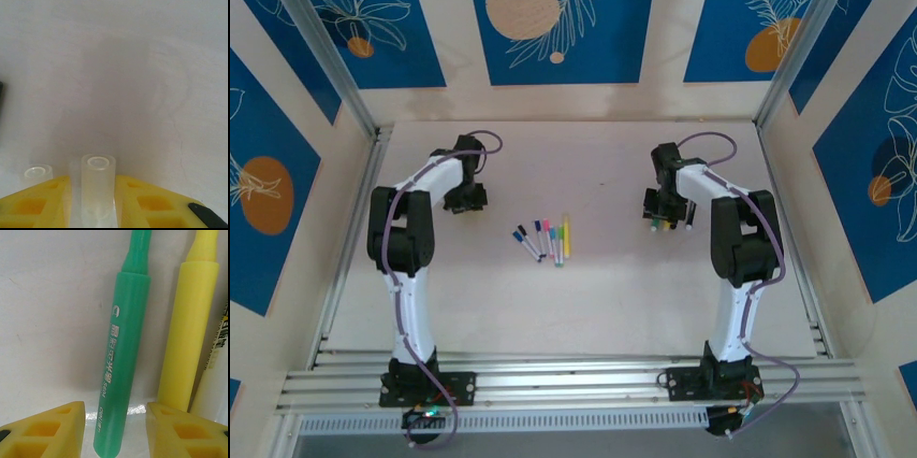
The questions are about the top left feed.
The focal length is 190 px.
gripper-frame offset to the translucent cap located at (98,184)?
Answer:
0.3 cm to the right, 0.3 cm up, 0.3 cm back.
